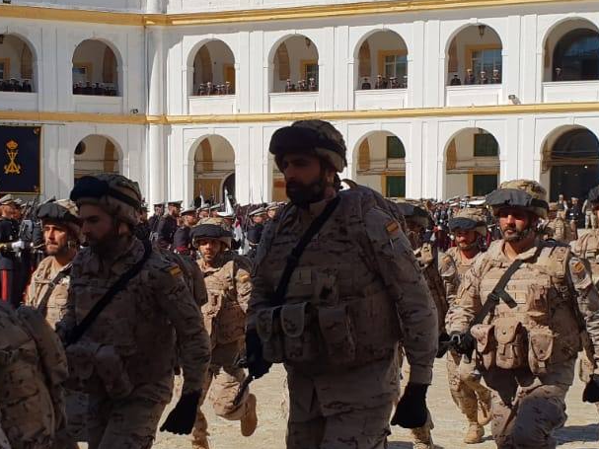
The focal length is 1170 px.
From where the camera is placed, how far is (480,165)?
4560cm

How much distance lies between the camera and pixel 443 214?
27454 mm

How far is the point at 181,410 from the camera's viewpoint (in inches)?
208

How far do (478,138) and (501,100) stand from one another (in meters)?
4.75

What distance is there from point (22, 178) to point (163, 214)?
17.5 meters

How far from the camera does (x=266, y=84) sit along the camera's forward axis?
142ft

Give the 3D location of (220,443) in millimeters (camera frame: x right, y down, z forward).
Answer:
(-623, 1729, 9165)

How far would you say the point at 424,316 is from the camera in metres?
4.82

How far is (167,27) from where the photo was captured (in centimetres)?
4373

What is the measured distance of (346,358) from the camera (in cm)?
481

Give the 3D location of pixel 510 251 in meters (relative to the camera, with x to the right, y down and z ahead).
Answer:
(1.22, 0.16, 6.88)

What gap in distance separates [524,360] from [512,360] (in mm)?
63

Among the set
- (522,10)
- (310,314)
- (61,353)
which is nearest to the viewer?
(61,353)

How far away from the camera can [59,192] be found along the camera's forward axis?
1627 inches

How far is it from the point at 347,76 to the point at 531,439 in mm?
36994

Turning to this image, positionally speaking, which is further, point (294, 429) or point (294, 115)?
point (294, 115)

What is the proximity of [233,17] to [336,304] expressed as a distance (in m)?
38.8

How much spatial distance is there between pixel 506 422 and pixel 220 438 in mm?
3503

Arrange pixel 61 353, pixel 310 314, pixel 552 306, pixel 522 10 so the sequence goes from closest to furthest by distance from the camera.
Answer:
pixel 61 353 < pixel 310 314 < pixel 552 306 < pixel 522 10

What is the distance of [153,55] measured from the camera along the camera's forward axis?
43963 mm

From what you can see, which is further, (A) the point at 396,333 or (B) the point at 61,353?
(A) the point at 396,333

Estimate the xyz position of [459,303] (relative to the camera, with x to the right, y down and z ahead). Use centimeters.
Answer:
(92, 46, 683)

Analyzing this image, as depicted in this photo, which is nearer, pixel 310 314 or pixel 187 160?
pixel 310 314
